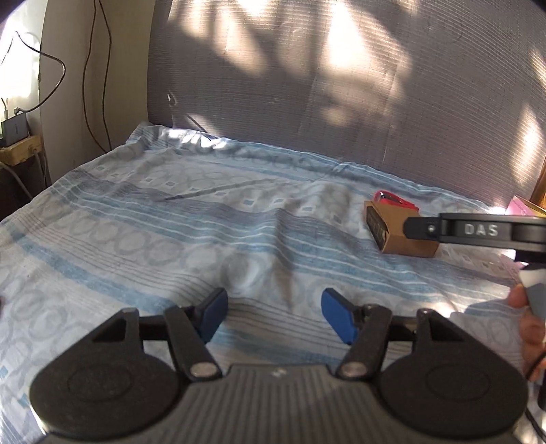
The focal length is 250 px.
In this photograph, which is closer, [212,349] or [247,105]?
[212,349]

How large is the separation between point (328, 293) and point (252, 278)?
2.20 inches

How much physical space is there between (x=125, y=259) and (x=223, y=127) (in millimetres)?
307

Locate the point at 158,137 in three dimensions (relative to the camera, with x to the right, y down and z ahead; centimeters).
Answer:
(-21.3, -16.9, 39.0)

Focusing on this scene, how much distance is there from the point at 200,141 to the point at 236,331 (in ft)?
1.15

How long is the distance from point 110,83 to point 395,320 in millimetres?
576

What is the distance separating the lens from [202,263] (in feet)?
0.57

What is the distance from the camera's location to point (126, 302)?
0.14 metres

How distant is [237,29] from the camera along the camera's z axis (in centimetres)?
29.7

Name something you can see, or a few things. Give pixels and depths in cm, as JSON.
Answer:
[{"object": "box", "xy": [399, 239], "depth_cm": 21.6}]

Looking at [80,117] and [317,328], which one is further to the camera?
[80,117]

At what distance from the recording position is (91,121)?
0.39 m

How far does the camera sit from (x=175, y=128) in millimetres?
403

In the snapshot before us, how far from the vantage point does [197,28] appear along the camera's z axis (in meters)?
0.30

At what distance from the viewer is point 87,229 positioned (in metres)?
0.19

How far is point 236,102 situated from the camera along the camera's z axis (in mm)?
371

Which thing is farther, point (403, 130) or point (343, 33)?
point (403, 130)

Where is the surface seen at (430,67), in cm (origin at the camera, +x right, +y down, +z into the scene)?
(23.2, -25.4, 27.2)
